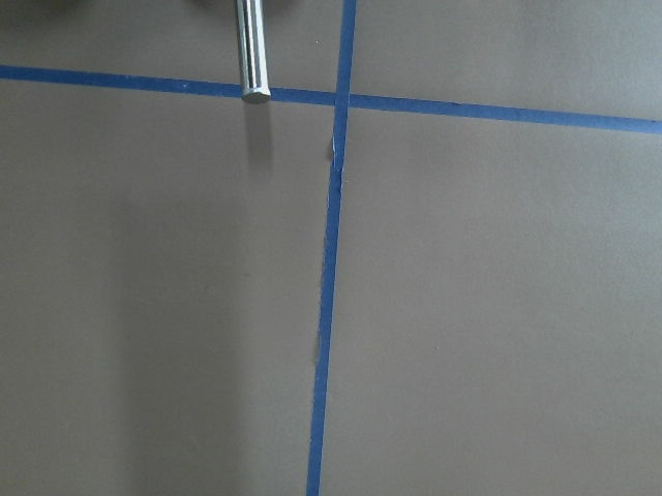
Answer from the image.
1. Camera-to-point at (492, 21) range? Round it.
37 cm
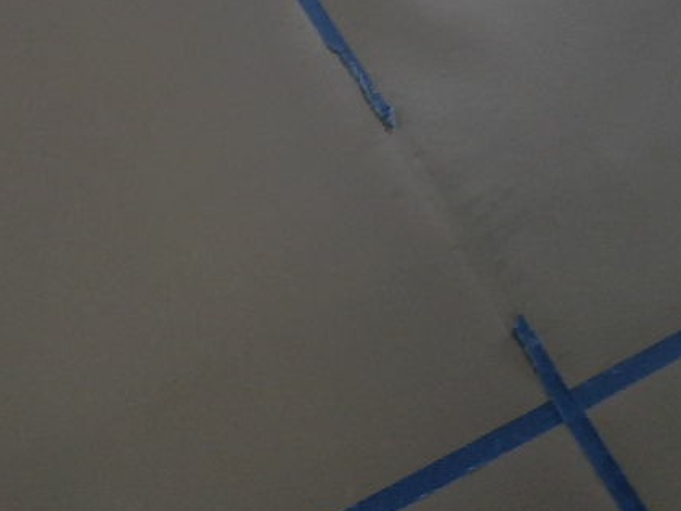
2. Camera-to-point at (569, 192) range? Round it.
36 cm
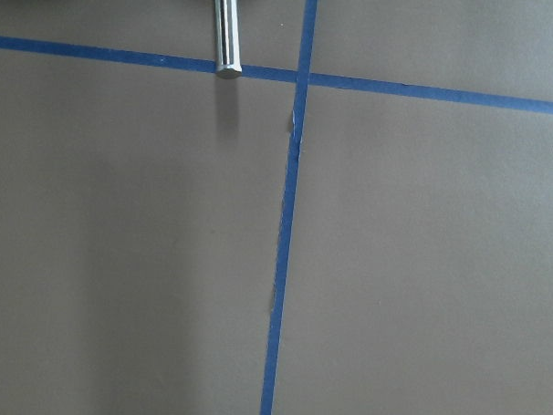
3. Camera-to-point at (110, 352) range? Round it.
36 cm
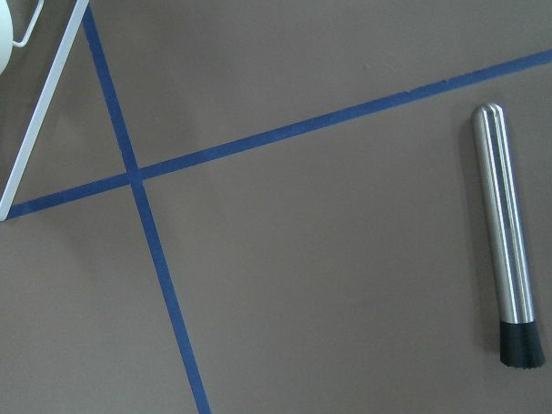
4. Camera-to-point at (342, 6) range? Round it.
35 cm
